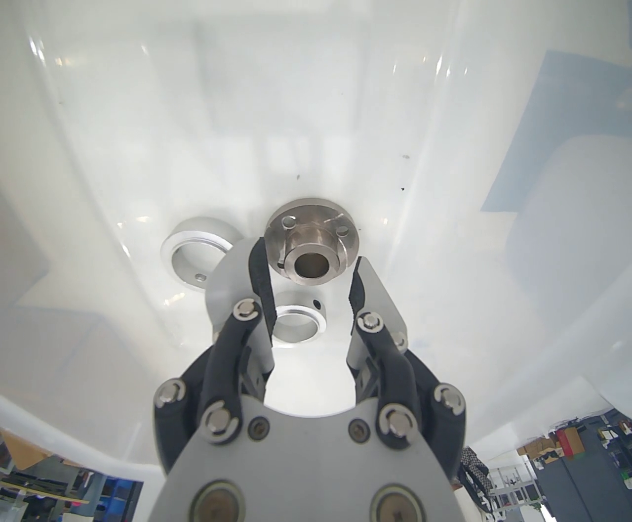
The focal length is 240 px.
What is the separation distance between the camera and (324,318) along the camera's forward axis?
0.531 ft

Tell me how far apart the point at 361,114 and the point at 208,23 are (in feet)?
0.227

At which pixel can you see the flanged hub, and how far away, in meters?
(311, 244), 0.120 meters

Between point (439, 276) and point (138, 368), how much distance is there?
279mm

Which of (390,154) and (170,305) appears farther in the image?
(170,305)

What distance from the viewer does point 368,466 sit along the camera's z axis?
52mm

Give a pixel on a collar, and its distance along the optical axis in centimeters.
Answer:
(197, 252), 14.6 centimeters

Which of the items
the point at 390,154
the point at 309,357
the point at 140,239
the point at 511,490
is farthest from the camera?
the point at 511,490

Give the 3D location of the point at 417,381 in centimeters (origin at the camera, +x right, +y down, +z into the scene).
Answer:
(3.6, 3.8, 7.6)

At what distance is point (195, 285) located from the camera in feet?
0.494

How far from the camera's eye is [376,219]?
0.448 feet

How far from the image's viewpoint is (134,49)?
86 mm

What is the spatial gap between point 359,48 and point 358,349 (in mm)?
116

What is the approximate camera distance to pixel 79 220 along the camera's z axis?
0.133 m

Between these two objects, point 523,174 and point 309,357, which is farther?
point 309,357

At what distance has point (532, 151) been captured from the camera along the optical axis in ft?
0.371

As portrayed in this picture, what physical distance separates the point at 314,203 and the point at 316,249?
24mm

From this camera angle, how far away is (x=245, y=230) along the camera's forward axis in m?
0.139

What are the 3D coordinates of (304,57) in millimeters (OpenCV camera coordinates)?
(-1, -82, 90)
